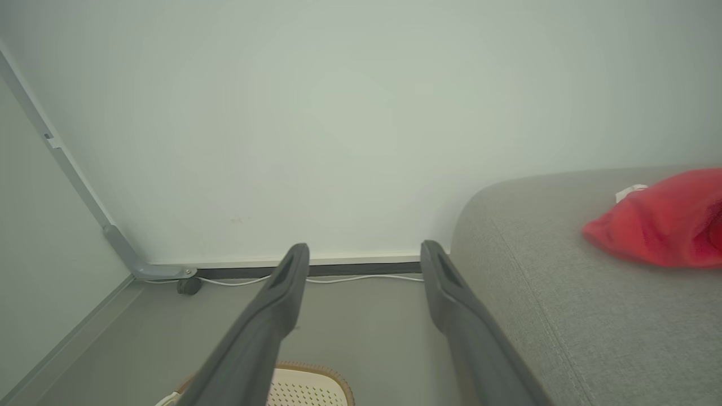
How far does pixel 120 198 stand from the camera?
778mm

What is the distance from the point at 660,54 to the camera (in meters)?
0.468

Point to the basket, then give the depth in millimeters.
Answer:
[310,387], 459 millimeters

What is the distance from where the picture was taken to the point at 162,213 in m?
0.798

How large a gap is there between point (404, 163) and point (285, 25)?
36.2 centimetres

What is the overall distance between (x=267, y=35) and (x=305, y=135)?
19.8cm

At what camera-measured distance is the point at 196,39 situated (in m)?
0.541

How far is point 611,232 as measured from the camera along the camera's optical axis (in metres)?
0.258

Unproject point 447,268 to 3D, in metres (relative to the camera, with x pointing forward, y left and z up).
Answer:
(0.093, -0.030, -0.015)

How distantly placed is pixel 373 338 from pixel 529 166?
535 mm

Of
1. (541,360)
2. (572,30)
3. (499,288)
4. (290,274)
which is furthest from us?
(572,30)

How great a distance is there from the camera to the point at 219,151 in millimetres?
673

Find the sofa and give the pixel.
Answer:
[563, 316]

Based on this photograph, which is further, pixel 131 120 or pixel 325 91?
pixel 131 120

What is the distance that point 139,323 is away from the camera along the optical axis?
782mm

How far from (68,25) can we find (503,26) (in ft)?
2.861

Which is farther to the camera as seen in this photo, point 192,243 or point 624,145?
point 192,243

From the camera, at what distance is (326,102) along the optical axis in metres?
0.587

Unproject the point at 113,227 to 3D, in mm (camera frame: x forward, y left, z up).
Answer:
(798, 724, -11)
